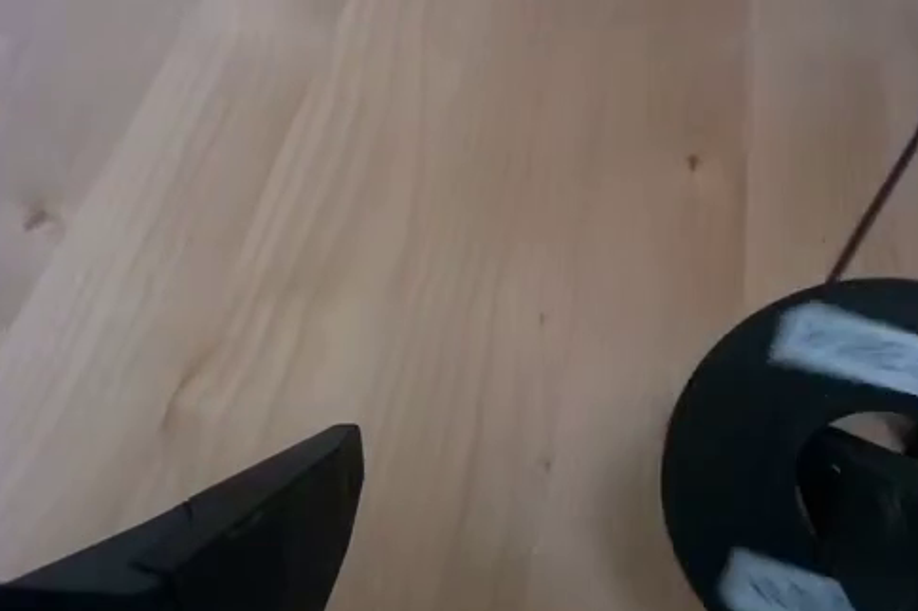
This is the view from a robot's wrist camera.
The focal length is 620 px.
Q: Looking at this frame, how far are the fingertips from the disc seen at (903, 348) in centimeters?
A: Approx. 5.5 cm
Q: is the round black spool seen at (755, 407) on the gripper's right side
A: Yes
Q: Should the gripper go up or down in the onboard camera view so it's aimed squarely at the round black spool seen at (755, 407)?
A: Up
